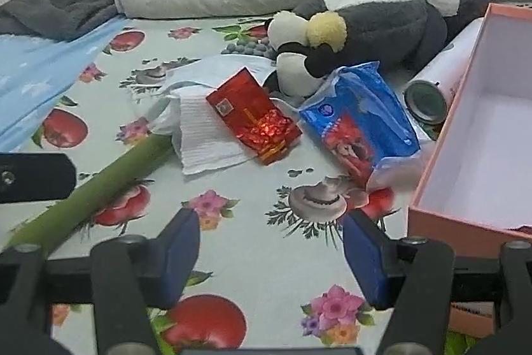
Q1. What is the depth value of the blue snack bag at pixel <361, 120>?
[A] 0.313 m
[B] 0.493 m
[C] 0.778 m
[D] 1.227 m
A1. [B] 0.493 m

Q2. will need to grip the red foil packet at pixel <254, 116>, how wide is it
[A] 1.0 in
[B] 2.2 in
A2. [B] 2.2 in

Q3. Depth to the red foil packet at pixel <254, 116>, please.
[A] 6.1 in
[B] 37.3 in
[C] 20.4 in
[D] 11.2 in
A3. [C] 20.4 in

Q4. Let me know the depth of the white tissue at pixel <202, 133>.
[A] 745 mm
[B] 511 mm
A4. [B] 511 mm

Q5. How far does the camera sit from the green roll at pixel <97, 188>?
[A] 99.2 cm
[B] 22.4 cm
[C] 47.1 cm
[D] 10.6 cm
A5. [C] 47.1 cm

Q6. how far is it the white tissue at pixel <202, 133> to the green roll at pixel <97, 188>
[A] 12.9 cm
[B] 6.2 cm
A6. [A] 12.9 cm

